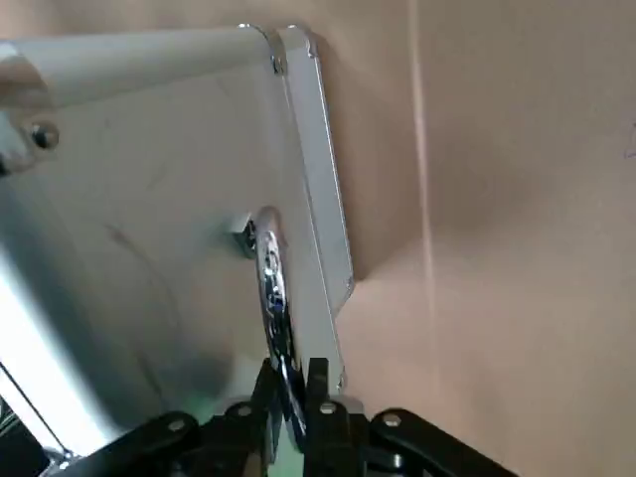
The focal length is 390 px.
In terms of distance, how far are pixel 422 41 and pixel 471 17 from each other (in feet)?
0.109

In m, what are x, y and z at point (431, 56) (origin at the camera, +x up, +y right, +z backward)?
(0.129, 0.079, -0.268)

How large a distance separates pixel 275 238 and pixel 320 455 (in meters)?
0.078

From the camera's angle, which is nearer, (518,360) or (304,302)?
(304,302)

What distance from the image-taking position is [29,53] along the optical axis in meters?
0.102

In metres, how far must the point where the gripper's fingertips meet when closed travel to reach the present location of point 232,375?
0.034

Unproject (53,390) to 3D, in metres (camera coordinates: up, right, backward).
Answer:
(-0.047, -0.083, -0.119)

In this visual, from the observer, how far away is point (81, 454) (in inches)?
5.18

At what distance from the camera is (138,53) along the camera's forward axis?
12.8cm

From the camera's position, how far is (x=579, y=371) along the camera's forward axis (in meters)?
0.342

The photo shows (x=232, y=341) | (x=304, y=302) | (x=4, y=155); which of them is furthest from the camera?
(x=304, y=302)

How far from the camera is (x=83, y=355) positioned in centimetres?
11.4

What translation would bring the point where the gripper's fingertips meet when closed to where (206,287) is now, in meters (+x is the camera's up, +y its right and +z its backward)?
(0.035, -0.038, -0.001)

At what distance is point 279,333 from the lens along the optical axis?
137mm

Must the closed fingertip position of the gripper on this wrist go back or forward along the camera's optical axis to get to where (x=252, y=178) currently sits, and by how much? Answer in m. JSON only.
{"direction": "forward", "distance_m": 0.026}

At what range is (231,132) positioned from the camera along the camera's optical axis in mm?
167

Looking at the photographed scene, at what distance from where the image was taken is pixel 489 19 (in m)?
0.242

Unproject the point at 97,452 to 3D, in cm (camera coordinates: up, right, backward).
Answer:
(-5.1, -5.3, -9.2)

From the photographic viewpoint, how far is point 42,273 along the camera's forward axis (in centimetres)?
10.3

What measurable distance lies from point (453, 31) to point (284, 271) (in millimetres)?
214

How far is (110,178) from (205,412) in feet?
0.309

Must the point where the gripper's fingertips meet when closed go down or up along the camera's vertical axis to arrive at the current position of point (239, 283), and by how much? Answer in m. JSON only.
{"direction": "up", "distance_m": 0.035}

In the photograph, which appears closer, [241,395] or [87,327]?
[87,327]

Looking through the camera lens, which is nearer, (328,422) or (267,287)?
(328,422)

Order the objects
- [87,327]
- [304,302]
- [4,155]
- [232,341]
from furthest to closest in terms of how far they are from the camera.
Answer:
1. [304,302]
2. [232,341]
3. [87,327]
4. [4,155]

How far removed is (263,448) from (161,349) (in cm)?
5.4

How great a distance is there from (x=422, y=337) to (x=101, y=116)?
0.367 meters
